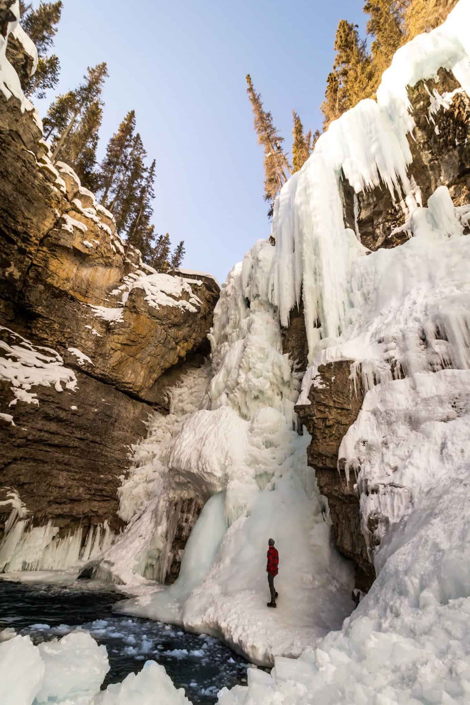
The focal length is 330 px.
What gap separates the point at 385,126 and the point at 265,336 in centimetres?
737

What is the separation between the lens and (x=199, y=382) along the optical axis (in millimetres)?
15672

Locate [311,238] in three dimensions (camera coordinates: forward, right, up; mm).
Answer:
(10000, 2344, 3474)

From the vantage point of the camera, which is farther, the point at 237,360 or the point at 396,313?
the point at 237,360

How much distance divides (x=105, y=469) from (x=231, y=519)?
6.25 meters

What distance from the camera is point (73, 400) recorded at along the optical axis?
11742mm

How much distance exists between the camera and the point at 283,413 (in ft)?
31.8

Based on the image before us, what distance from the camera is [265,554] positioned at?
22.0 ft

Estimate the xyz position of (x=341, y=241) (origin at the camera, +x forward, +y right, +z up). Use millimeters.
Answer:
(9836, 3205, 3335)

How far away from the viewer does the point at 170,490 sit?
388 inches

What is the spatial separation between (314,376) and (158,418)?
9.27m

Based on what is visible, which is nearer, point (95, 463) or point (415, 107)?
point (415, 107)

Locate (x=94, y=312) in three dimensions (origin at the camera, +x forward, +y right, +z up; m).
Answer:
(12.87, -5.53, 1.56)

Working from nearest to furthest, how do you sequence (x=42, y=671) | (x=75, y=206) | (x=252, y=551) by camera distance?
1. (x=42, y=671)
2. (x=252, y=551)
3. (x=75, y=206)

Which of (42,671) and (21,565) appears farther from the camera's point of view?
(21,565)

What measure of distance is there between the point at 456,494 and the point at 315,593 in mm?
3424

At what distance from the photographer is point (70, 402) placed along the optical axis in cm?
1163

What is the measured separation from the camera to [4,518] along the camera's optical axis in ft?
32.2

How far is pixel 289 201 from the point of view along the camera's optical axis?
12.1m

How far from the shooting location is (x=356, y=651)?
2627mm

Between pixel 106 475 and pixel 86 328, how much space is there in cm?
557

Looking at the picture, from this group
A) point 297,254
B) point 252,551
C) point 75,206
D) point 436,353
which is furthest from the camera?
point 75,206

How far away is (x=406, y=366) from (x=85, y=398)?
10.7 meters
